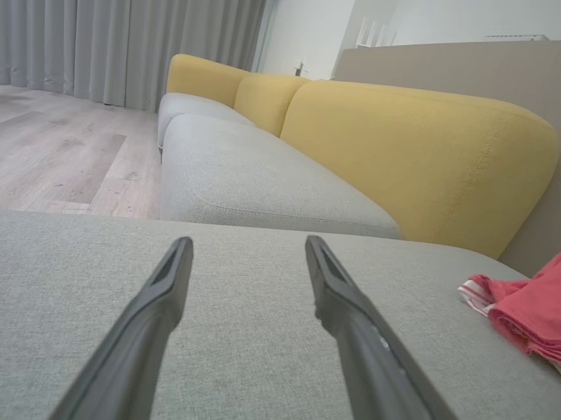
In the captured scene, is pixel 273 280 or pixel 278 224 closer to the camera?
pixel 273 280

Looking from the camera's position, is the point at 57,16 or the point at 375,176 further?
the point at 57,16

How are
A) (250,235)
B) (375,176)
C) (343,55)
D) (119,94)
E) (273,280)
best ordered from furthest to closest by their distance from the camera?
(119,94), (343,55), (375,176), (250,235), (273,280)

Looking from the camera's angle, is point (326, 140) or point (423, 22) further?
point (423, 22)

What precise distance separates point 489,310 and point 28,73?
12.735ft

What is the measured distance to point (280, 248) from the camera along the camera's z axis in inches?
14.01

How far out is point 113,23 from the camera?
8.866ft

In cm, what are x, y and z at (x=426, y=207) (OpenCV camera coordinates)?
(36.4, -0.4, 75.9)

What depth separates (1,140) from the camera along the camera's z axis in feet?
4.259

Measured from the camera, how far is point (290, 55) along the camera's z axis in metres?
2.431

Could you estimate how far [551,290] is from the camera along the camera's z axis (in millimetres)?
339

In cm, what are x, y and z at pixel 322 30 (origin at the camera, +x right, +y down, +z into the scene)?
(27.7, -121.2, 199.0)

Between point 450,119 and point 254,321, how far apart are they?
29.67 inches

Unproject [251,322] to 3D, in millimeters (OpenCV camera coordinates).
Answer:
(-22, 88, 218)

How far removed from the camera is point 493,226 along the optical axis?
0.768 m

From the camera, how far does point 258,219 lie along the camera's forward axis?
1.836 ft

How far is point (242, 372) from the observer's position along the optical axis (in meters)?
0.176

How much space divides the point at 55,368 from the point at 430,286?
0.384 metres

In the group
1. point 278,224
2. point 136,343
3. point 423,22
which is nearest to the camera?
point 136,343

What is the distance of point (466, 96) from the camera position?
78.4 cm

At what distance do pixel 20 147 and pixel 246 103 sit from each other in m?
1.505

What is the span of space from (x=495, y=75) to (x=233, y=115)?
1344 mm

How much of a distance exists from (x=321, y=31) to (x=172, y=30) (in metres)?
1.841
